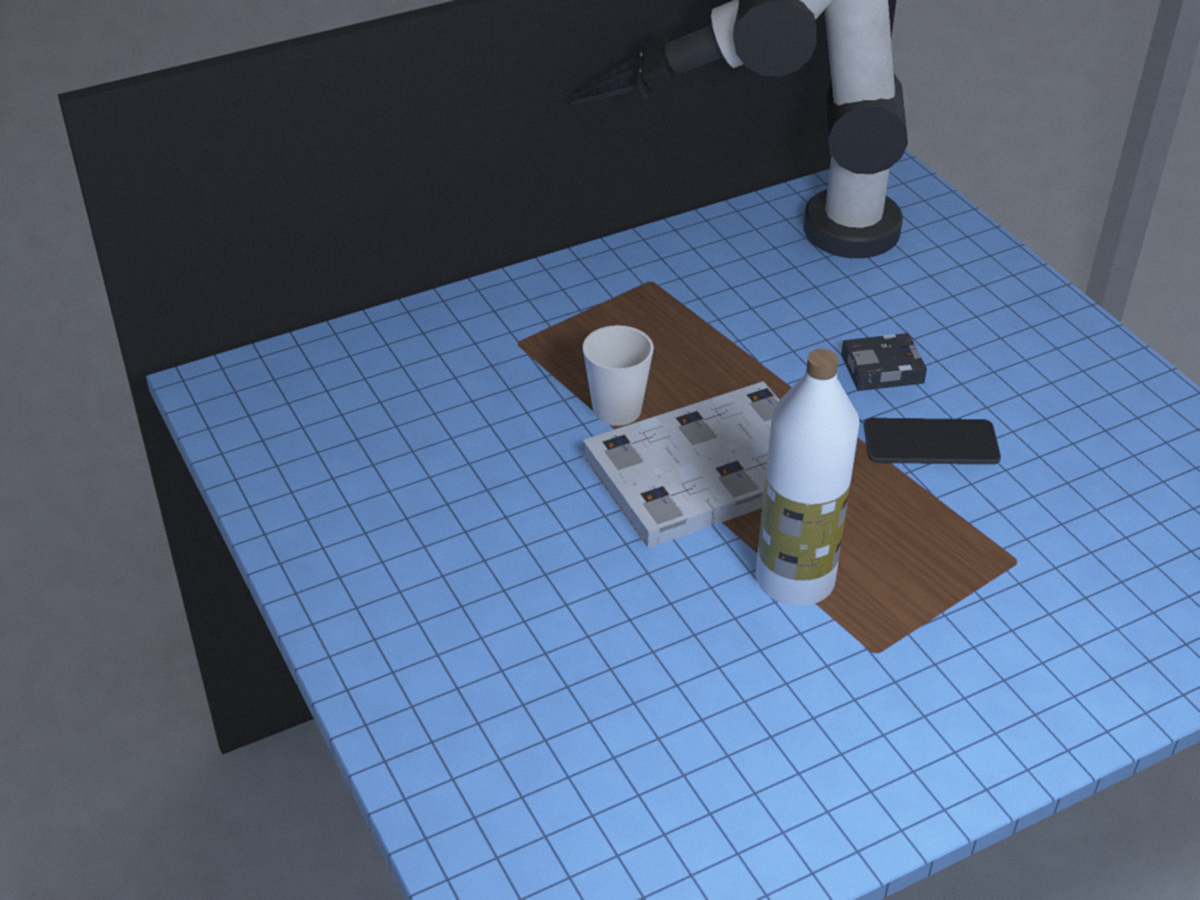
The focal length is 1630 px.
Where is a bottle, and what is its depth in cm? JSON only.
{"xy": [807, 485], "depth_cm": 165.2}
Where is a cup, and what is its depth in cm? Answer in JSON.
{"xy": [617, 372], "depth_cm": 191.6}
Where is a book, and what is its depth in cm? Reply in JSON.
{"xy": [688, 464], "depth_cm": 189.8}
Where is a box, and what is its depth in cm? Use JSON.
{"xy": [883, 362], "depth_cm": 204.0}
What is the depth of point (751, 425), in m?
1.949
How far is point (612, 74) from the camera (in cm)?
217.5
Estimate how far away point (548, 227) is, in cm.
232.6
